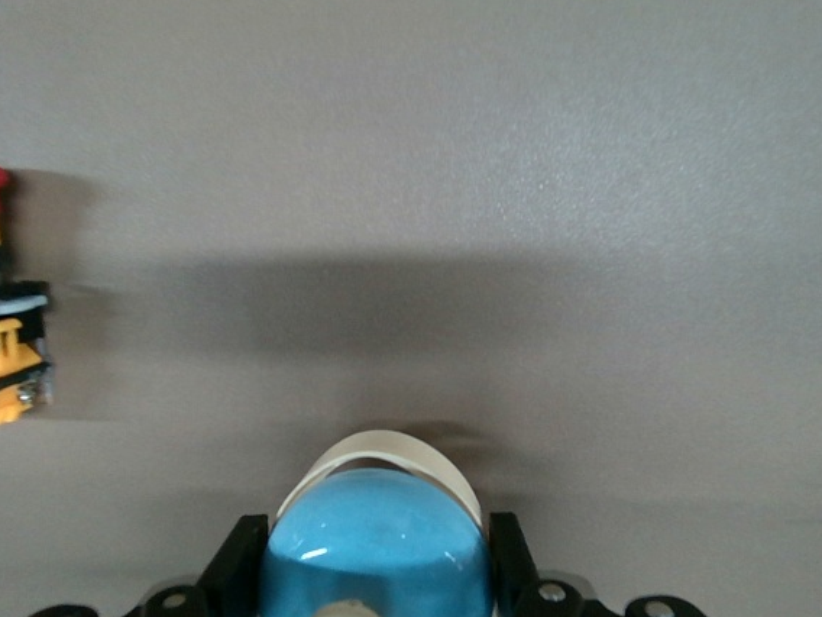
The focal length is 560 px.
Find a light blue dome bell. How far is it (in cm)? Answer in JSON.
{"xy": [376, 571], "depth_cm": 12.4}
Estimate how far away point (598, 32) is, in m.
0.145
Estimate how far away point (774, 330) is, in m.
0.152
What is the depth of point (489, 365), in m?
0.163
